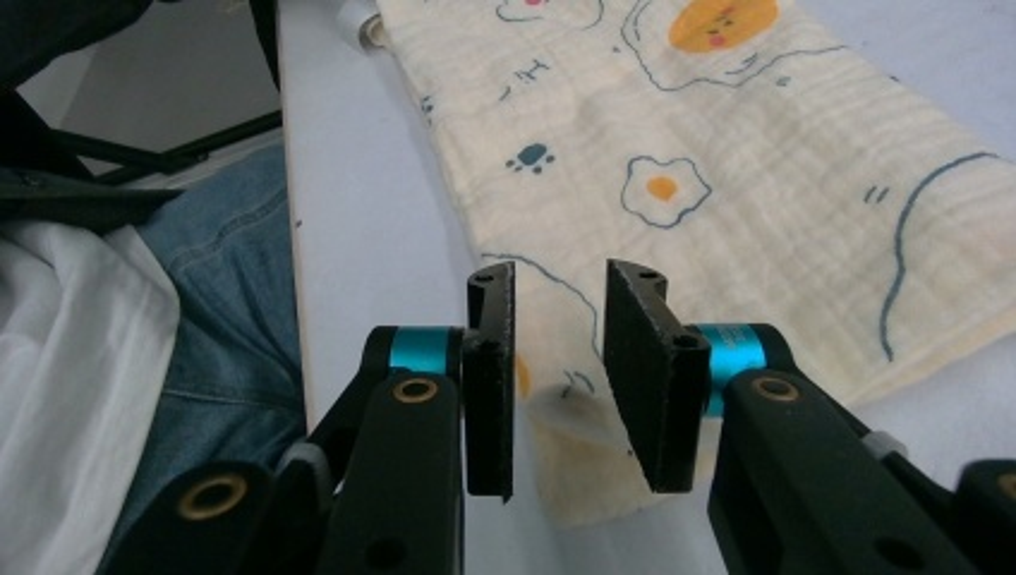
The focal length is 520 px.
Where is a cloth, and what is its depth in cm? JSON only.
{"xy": [672, 135], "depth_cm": 17.9}
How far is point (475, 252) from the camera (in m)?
0.17
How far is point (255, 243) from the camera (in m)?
0.34
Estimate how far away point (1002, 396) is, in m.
0.11
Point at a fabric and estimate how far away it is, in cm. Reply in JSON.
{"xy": [89, 310], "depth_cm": 26.9}
